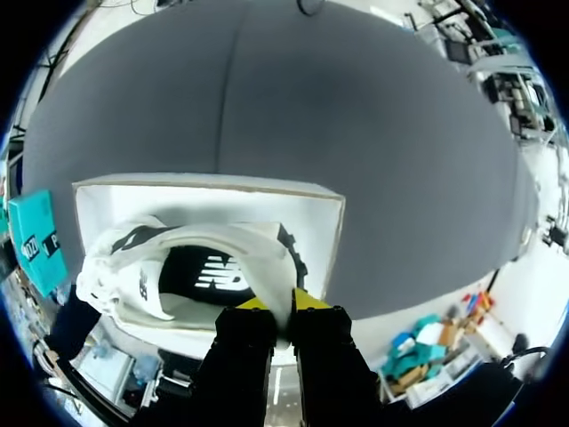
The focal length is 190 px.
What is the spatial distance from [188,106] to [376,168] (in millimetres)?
309

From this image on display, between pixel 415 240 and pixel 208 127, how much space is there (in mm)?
430

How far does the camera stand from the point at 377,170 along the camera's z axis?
27.3cm

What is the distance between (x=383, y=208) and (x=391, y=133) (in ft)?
0.43

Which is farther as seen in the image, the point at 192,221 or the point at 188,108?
the point at 188,108

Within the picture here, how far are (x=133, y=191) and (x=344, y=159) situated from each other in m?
0.28

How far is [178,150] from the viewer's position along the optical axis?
9.29 inches

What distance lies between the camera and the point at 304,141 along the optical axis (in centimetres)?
25.2

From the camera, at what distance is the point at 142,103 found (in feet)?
0.66

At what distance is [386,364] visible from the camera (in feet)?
5.72

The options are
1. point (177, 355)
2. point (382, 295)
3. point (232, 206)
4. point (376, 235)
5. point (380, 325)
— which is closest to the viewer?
point (232, 206)

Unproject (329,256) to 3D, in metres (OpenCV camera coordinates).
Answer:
(0.047, 0.041, 0.195)

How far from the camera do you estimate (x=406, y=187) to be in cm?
28.6

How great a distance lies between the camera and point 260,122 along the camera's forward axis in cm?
23.8

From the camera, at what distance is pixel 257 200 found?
0.17 meters

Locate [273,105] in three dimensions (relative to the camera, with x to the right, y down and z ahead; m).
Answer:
(-0.017, -0.160, 0.232)

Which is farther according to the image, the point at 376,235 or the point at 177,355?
the point at 177,355

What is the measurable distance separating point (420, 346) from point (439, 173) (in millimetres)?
2481

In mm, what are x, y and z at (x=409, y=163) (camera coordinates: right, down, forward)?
(223, -98, 274)

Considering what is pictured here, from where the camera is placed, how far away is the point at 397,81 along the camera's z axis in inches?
8.97

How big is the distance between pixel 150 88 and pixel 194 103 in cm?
10.4

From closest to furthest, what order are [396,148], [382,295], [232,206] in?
[232,206], [396,148], [382,295]

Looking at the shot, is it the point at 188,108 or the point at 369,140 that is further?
the point at 369,140
